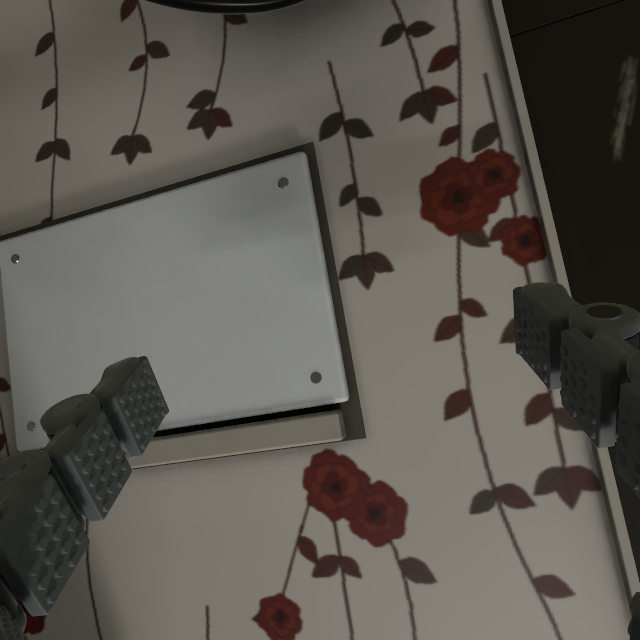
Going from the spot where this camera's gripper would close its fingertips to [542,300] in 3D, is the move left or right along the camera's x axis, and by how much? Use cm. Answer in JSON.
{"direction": "right", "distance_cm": 5.7}

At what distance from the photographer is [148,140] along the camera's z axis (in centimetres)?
31.2

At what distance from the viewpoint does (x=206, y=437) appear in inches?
10.73

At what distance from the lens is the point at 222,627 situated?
0.901 feet

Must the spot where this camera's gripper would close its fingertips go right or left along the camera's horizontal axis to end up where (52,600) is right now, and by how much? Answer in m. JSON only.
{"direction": "left", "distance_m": 0.058}

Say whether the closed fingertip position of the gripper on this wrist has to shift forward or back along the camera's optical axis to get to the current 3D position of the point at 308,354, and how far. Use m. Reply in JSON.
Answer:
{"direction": "forward", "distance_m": 0.115}

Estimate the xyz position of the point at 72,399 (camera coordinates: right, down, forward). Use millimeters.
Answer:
(-69, 22, 129)

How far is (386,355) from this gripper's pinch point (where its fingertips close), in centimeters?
11.7

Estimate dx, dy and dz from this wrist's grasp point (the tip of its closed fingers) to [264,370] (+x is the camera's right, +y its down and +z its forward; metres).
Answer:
(-0.035, 0.019, 0.121)

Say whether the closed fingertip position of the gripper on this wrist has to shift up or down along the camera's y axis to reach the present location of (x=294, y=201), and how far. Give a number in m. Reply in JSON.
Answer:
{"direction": "up", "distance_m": 0.081}

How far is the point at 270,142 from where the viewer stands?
0.946 feet

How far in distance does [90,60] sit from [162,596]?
0.365 metres

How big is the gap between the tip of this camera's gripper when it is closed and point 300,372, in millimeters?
118

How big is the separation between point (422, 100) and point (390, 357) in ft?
0.487

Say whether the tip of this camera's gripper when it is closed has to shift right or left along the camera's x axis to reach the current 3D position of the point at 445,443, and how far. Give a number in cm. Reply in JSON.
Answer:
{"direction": "right", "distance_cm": 6.5}

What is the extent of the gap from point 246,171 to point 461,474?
8.42 inches

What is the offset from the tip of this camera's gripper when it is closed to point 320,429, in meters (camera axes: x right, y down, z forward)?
(-0.003, 0.050, 0.106)

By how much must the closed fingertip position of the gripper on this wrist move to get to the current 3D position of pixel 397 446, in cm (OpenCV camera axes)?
(4.0, 5.9, 10.6)

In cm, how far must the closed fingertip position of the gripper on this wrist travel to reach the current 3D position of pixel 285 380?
12.2

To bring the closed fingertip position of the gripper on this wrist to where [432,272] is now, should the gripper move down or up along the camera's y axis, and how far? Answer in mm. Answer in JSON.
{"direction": "up", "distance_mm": 37}
